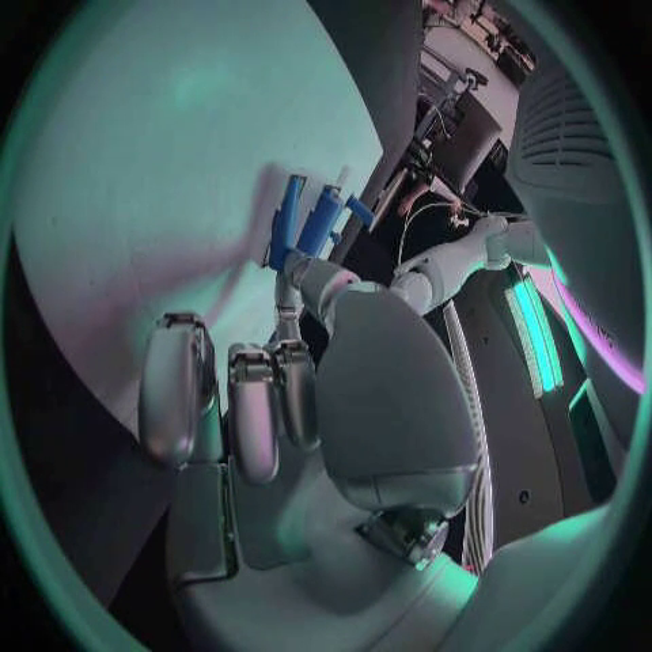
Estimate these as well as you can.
The camera sees the narrow bar @ (287, 222) at a depth of 100 millimeters.
Measured in 3D, the distance from the narrow bar @ (287, 222) to point (208, 273) is 51 millimeters.
Point (257, 285) and point (413, 158) are 790 millimeters apart.
The distance between the lens and point (208, 273) is 90 millimeters.
Comparing point (480, 241) and point (322, 218), the smaller distance from the camera belongs to point (322, 218).
Measured point to point, point (461, 152) and point (258, 295) are 1673 millimeters apart.
Looking through the camera, point (257, 285) is about 158 millimeters away.
Checking point (461, 152) against point (413, 158), the one with less depth is point (413, 158).
